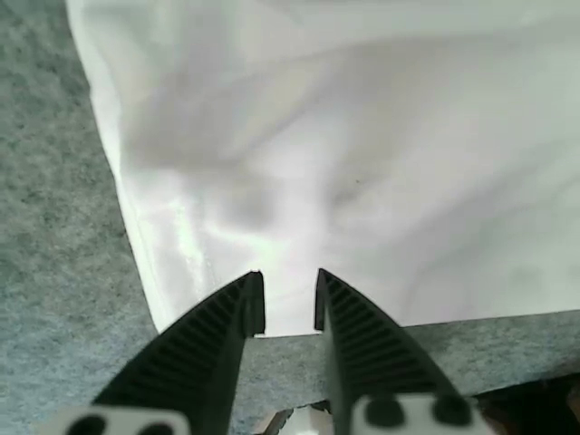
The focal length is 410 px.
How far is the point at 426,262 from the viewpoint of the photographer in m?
0.16

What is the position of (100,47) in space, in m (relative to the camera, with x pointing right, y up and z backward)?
(-0.044, 0.040, -0.097)

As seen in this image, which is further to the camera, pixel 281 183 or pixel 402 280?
pixel 402 280

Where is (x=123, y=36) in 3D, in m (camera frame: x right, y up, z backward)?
(-0.039, 0.043, -0.096)

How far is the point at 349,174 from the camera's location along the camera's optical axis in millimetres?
130

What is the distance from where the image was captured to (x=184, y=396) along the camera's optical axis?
0.264 feet

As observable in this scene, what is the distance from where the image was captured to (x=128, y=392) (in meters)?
0.08

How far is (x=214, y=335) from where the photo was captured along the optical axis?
0.10 m

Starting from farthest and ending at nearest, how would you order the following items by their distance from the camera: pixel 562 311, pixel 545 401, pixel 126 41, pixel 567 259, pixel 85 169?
pixel 545 401 > pixel 562 311 > pixel 567 259 > pixel 85 169 > pixel 126 41

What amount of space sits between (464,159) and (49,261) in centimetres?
14.2

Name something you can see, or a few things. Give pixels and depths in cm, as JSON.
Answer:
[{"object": "white cloth", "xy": [362, 136], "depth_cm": 12.1}]

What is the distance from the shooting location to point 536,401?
258 mm

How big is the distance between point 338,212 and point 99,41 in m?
0.09

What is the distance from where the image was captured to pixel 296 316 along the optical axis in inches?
7.01

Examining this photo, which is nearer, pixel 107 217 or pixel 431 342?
pixel 107 217

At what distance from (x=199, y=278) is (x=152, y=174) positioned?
0.05 meters

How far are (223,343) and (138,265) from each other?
0.207 feet

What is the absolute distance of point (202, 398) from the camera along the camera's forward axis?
0.08 meters
